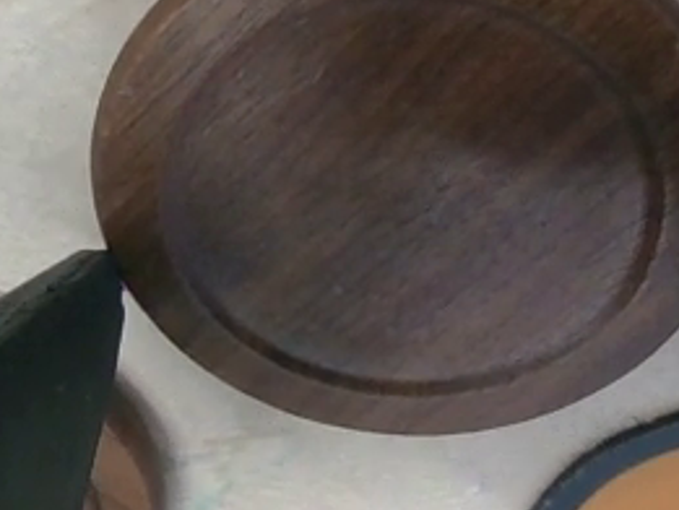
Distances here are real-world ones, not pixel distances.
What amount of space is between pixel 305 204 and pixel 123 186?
2.5 centimetres

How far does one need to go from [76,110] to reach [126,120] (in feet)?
0.035

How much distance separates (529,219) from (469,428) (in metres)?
0.042

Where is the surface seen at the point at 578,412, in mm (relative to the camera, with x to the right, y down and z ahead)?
(41, 27, 175)

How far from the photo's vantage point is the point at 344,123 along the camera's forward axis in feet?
0.437

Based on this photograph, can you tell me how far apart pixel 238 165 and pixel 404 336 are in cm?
3.8

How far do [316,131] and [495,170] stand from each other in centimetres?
2.4

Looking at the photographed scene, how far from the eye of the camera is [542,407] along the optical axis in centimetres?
16.3

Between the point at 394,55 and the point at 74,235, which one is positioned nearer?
the point at 394,55

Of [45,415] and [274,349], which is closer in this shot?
[45,415]

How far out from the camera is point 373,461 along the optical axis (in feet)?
0.610

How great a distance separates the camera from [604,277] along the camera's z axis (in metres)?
0.146

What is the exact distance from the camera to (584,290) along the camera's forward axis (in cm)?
14.8

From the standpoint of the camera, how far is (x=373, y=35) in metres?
0.125

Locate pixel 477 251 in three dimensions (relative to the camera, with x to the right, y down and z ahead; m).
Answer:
(0.020, -0.001, 0.144)

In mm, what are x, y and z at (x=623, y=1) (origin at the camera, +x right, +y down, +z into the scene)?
(34, -31, 120)

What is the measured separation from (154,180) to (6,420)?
42 mm

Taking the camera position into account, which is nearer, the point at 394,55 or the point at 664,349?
the point at 394,55

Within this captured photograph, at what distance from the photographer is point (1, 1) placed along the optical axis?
0.436 feet

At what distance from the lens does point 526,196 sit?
0.138 metres

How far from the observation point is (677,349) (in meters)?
0.165
